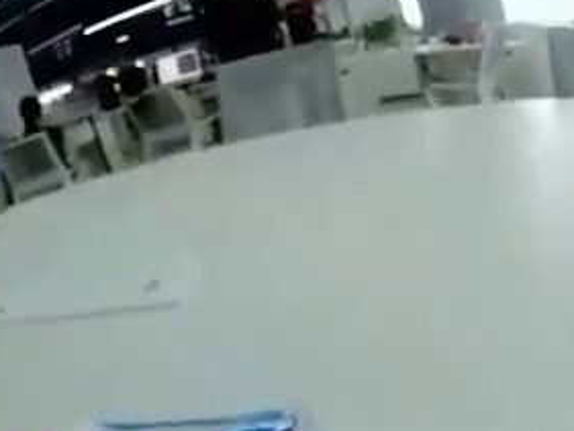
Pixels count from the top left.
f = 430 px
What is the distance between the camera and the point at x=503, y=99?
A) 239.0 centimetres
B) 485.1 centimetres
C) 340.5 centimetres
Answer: A) 239.0 centimetres
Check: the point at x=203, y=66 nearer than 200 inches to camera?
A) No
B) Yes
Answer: B) Yes
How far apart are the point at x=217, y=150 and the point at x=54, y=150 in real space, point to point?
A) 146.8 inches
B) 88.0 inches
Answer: B) 88.0 inches
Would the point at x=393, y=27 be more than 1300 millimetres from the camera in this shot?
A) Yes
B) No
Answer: A) Yes
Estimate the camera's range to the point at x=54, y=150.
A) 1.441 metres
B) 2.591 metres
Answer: B) 2.591 metres
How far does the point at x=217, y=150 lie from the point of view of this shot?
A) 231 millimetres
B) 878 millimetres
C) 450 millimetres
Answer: B) 878 millimetres
